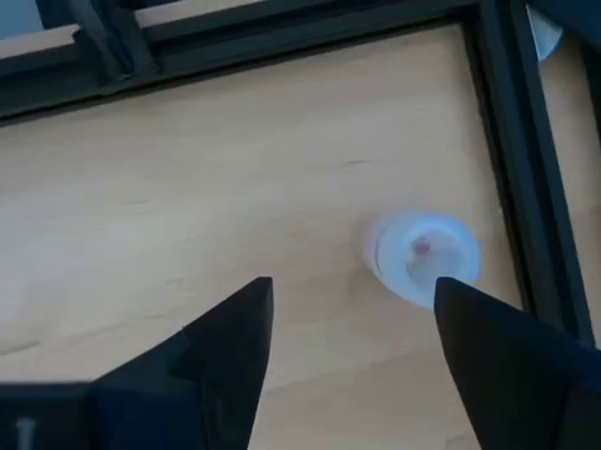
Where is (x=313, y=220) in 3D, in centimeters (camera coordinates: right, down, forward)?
(0.6, -0.2, 19.2)

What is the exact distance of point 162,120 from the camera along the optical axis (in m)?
0.192

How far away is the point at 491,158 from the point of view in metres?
0.189

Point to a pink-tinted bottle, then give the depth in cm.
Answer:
[422, 254], 13.4 cm

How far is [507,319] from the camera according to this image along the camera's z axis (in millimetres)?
78

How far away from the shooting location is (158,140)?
193mm

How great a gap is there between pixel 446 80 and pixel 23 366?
0.792 feet

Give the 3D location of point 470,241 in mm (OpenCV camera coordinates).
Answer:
(56, 6, 132)

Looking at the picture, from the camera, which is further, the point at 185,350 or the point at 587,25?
the point at 587,25

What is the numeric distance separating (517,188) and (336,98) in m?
0.091

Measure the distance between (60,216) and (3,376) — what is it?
81 mm

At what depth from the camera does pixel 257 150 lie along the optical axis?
0.629 feet

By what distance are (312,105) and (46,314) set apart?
0.159m

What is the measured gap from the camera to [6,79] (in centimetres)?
18.0

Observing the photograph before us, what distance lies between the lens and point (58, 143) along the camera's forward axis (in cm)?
19.4

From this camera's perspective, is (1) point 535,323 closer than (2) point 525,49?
Yes

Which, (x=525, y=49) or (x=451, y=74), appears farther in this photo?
(x=451, y=74)

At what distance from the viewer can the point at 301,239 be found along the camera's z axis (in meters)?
0.193
